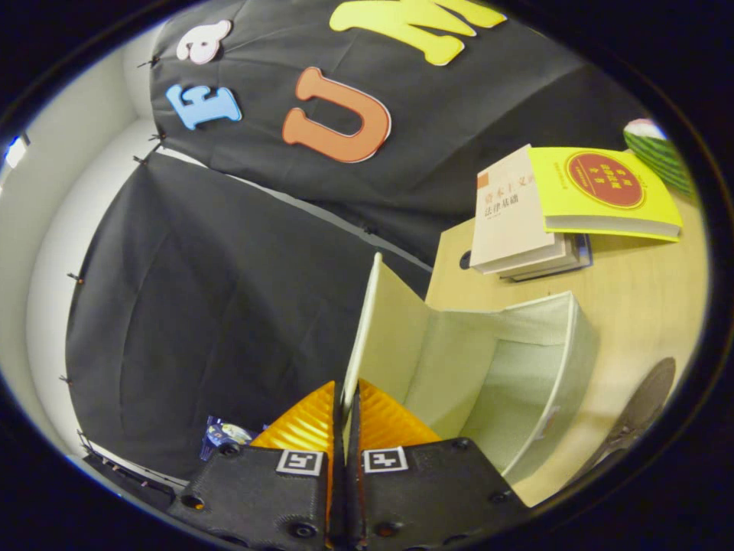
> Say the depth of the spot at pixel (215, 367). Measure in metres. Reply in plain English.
Measured from the camera, the spot at pixel (215, 367) is 0.765 metres away.
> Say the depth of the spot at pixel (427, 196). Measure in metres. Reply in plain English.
Measured from the camera, the spot at pixel (427, 196) is 0.689 metres away.
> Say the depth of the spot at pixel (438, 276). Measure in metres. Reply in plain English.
Measured from the camera, the spot at pixel (438, 276) is 0.713 metres away.
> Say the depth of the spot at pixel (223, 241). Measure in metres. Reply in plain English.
Measured from the camera, the spot at pixel (223, 241) is 0.823 metres away.
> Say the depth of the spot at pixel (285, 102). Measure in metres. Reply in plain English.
Measured from the camera, the spot at pixel (285, 102) is 0.498 metres away.
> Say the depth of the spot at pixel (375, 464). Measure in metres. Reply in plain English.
Measured from the camera, the spot at pixel (375, 464) is 0.056 metres away.
